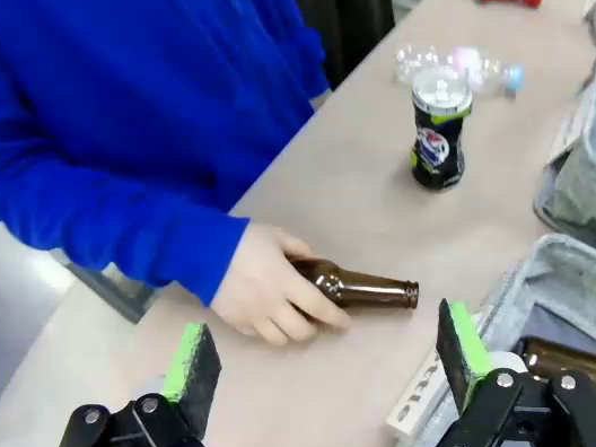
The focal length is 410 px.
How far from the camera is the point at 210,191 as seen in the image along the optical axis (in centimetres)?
49.0

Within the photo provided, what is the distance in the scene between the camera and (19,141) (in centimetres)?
33.8

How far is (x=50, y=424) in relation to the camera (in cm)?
123.3

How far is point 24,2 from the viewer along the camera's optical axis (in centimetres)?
25.7

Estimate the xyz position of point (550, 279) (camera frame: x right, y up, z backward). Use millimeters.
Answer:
(244, -56, -343)

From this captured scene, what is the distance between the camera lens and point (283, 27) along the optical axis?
0.510 metres

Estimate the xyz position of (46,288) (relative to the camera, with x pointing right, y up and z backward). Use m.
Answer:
(-1.099, -0.288, -1.547)

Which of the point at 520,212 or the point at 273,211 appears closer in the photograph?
the point at 520,212

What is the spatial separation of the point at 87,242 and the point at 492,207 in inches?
16.11

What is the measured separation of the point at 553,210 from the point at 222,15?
40.4 cm

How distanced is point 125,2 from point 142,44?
0.045 m

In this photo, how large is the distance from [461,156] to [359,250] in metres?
0.147

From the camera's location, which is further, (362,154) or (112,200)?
(362,154)

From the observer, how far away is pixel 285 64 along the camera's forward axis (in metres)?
0.498

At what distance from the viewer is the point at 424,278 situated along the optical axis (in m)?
0.387

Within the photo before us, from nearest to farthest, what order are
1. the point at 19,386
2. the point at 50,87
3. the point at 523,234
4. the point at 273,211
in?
the point at 50,87, the point at 523,234, the point at 273,211, the point at 19,386

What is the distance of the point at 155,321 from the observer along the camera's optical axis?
16.83 inches

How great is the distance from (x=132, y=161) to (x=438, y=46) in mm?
462

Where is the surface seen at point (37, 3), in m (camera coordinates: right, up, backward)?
(-0.224, 0.185, -0.264)

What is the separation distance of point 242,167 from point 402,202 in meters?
0.194

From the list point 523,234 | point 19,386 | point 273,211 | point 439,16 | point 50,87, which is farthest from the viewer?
point 19,386

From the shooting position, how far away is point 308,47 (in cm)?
56.4

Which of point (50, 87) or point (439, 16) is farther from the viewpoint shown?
point (439, 16)
